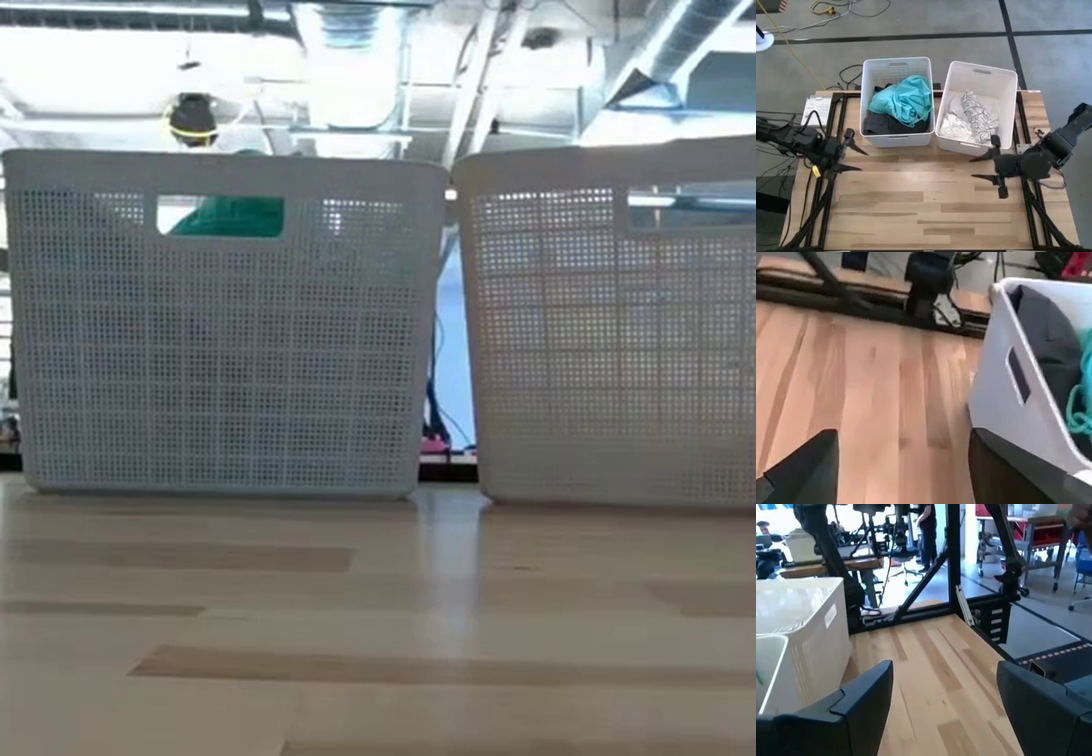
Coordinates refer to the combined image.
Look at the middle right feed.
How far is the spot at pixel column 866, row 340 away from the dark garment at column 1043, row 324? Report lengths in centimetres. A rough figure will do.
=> ~33 cm
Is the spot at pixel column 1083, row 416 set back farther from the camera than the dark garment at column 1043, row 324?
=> no
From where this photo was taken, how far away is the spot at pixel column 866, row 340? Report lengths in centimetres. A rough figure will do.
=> ~70 cm
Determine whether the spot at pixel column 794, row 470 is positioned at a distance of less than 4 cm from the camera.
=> no
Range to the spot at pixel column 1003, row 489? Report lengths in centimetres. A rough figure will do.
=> ~8 cm
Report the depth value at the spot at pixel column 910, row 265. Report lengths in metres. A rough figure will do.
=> ~0.69 m
